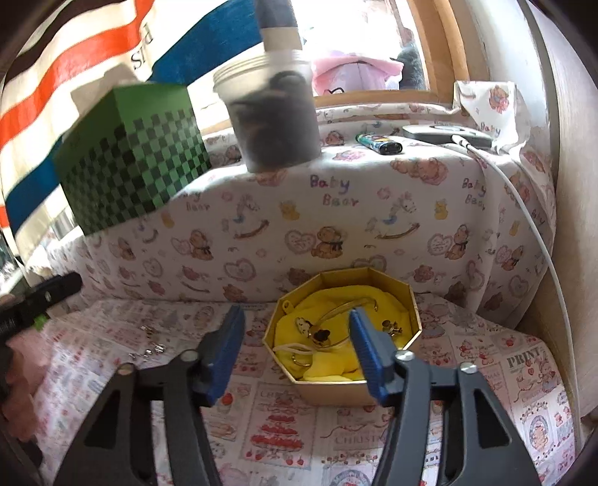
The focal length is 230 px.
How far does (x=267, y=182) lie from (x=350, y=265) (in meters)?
0.109

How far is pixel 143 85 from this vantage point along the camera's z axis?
141 mm

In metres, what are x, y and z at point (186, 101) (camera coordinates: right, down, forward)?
(-0.139, -0.189, 0.215)

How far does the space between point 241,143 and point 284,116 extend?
49 millimetres

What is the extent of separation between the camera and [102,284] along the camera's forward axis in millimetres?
306

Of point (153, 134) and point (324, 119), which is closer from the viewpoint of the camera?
point (153, 134)

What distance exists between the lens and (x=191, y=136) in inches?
9.19

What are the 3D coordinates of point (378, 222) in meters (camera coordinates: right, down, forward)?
(0.066, -0.024, 0.177)

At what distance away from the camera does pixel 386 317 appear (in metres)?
0.171

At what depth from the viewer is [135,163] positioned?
0.154 meters

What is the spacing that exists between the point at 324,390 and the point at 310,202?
0.454ft

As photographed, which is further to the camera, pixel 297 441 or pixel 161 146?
pixel 161 146

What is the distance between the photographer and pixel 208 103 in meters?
0.228

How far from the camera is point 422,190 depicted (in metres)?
0.157

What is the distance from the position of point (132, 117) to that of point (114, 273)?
9.98 inches

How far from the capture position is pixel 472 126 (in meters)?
0.190

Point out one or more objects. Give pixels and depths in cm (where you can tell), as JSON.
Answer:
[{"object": "gold octagonal box", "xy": [411, 303], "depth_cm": 16.0}, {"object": "ring", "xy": [299, 361]}, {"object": "Mickey-shaped charm", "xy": [319, 334], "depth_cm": 17.8}]

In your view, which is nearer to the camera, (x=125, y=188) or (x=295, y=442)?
(x=295, y=442)
